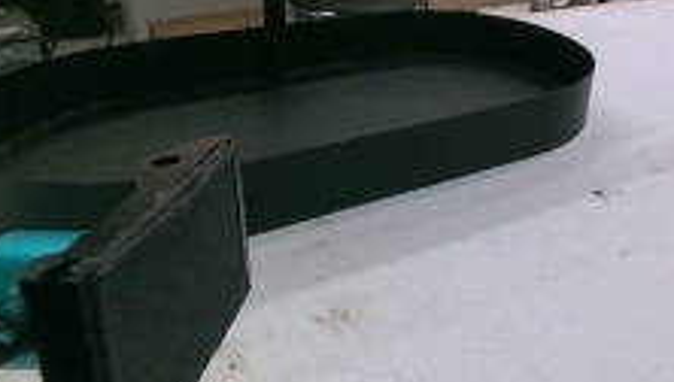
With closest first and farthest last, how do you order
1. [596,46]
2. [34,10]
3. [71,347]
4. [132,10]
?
[71,347] < [596,46] < [132,10] < [34,10]

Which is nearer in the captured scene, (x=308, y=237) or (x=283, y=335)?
(x=283, y=335)

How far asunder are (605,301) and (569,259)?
25mm

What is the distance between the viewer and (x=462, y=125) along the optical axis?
0.265 metres

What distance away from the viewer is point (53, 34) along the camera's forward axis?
103.66 inches

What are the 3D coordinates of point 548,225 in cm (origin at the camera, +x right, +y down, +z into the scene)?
(8.1, 1.3, 24.4)

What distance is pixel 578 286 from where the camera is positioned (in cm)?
21.2

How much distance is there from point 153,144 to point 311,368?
0.169m

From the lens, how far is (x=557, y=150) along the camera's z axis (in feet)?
0.986

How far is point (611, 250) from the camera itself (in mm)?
229

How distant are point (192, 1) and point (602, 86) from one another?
1.675 metres

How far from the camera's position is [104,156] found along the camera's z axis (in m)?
0.310

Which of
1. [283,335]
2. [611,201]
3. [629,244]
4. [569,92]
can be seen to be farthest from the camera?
[569,92]

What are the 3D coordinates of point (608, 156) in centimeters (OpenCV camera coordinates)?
(12.7, -1.6, 29.2)

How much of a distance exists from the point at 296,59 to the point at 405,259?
19.8 centimetres

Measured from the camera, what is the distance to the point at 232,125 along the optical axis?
33.3 cm

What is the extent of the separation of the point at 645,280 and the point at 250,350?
0.422 feet

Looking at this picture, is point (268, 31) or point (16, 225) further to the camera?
point (268, 31)

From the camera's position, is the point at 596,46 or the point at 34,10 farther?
the point at 34,10

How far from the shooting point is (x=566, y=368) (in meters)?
0.181

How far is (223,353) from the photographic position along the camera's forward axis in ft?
0.649

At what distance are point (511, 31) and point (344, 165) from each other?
0.197 metres

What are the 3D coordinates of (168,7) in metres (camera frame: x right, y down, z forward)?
(-0.448, -0.502, 1.854)
